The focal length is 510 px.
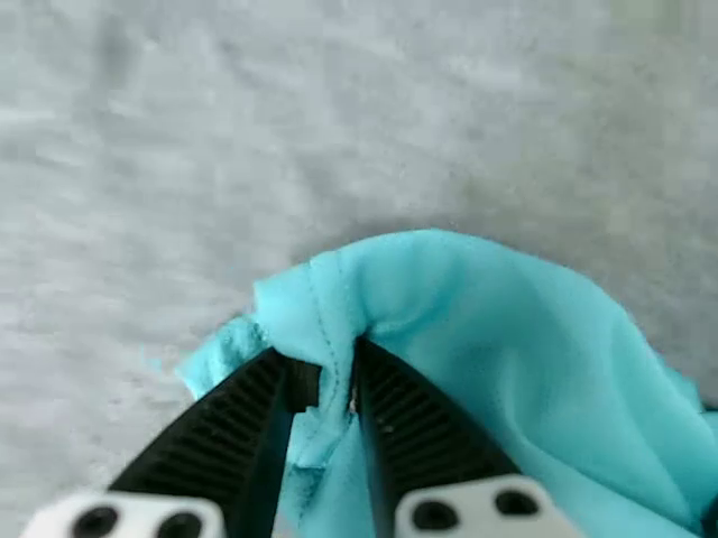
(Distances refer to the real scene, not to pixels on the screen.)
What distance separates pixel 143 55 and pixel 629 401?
14.9cm

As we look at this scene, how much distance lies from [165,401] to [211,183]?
0.066 meters

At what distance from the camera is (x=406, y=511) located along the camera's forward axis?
0.074 meters

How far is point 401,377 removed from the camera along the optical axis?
0.108m

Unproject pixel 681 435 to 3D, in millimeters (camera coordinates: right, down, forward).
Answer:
(90, 47, 137)

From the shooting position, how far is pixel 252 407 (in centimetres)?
9.9

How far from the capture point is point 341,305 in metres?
0.120

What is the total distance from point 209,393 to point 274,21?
0.082 metres

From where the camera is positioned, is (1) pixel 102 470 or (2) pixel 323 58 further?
(1) pixel 102 470

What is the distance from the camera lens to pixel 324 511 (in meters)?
0.131

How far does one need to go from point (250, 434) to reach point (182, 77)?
81 mm

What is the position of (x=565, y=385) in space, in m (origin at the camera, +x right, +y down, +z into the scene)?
(0.057, 0.032, 0.133)

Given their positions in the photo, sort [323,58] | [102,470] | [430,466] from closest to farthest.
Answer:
[430,466] → [323,58] → [102,470]

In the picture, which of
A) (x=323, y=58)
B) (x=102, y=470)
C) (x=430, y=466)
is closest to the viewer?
(x=430, y=466)

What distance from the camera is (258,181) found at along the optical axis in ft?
0.418

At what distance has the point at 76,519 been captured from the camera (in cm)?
7.2

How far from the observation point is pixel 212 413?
9.8 centimetres

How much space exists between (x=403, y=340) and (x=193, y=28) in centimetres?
8.8

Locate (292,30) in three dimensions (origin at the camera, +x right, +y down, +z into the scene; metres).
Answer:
(-0.012, -0.052, 0.115)

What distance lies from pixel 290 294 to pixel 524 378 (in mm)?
65

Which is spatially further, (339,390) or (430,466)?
(339,390)

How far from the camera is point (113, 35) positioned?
0.114m

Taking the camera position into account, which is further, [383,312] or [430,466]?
[383,312]
